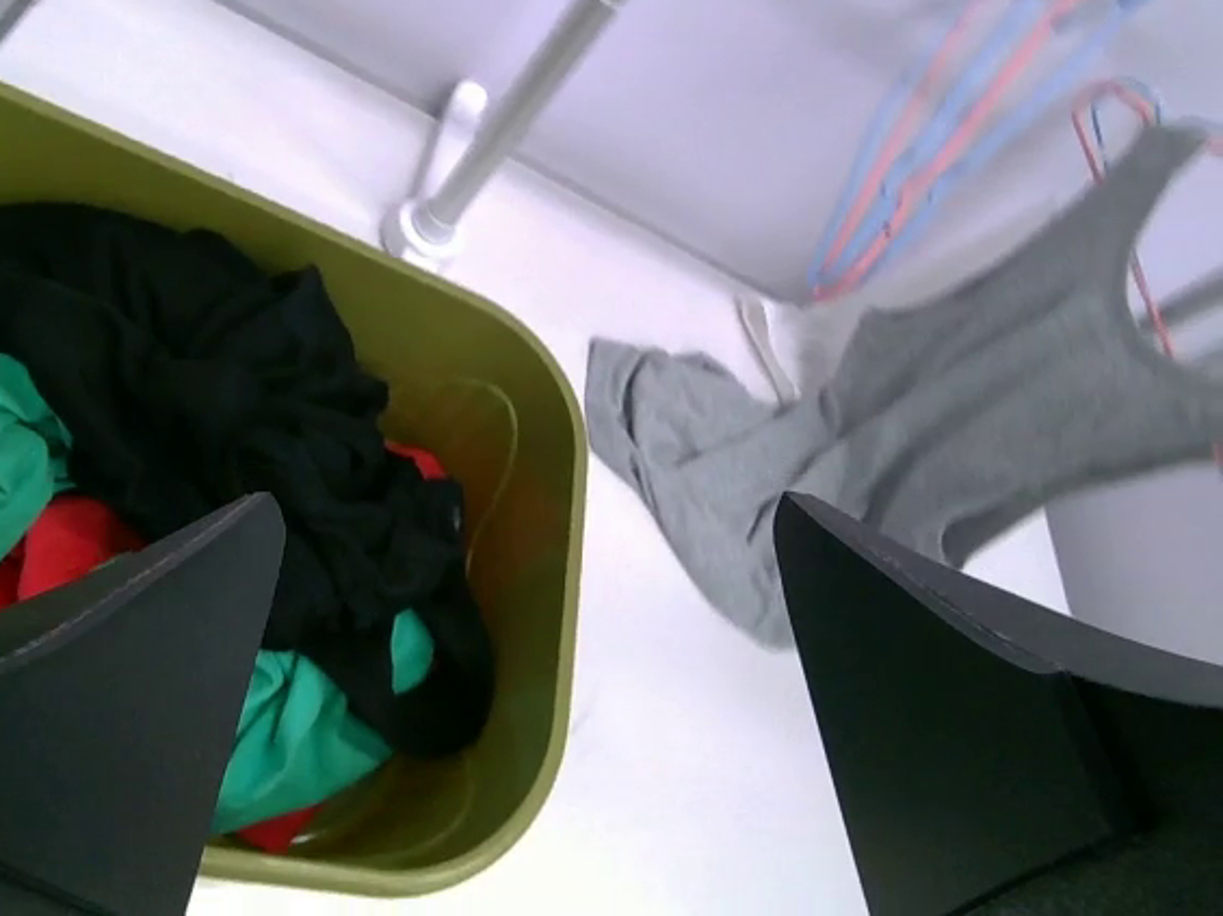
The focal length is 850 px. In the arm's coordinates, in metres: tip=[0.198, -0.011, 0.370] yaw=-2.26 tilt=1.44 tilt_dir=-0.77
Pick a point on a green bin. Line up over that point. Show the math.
Green bin: at (542, 527)
Going straight down, the gripper lands at: (188, 766)
Offset right in the image ≈ 0.131 m
Offset up in the image ≈ 0.107 m
Image right, in the arm's axes = (cos(yaw), sin(yaw)) = (cos(-2.26), sin(-2.26)) = (-0.636, -0.772)
Image up, in the arm's axes = (-sin(yaw), cos(yaw)) = (0.772, -0.636)
Move = offset right * image right + offset up * image up = 0.131 * (-0.636, -0.772) + 0.107 * (0.772, -0.636) = (-0.001, -0.169) m
Goal = tip + move = (0.198, -0.011) + (-0.001, -0.169) = (0.197, -0.180) m
Distance to move = sqrt((-0.001)^2 + (-0.169)^2) = 0.169 m
Lined up before the move (within 0.02 m)? 0.169 >= 0.02, so no
